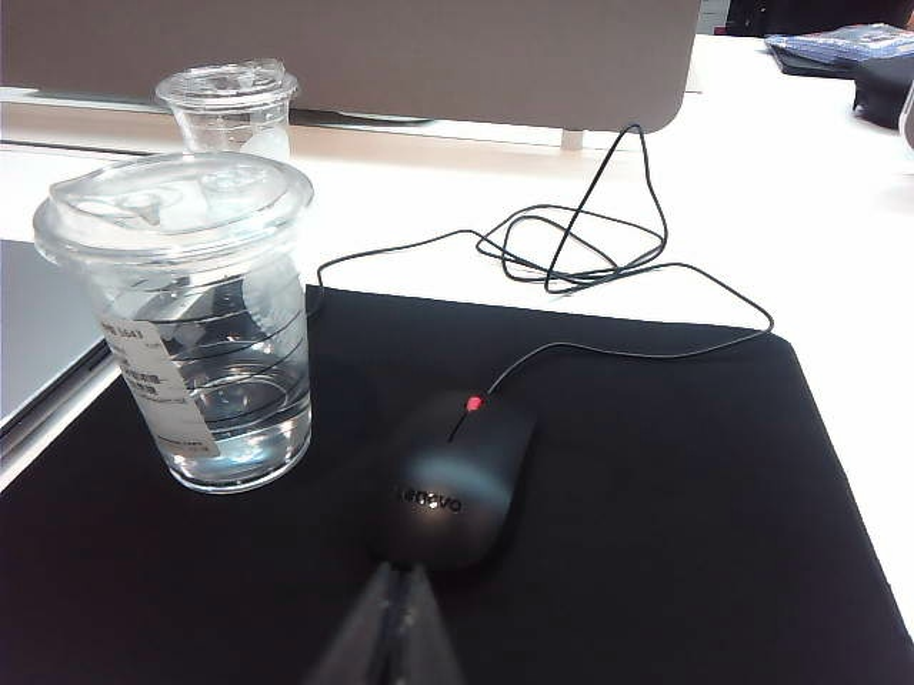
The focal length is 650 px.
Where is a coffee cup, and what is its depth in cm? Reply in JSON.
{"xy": [202, 316], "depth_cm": 23.1}
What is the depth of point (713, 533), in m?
0.272
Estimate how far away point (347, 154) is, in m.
0.662
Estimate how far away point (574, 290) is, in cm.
44.2
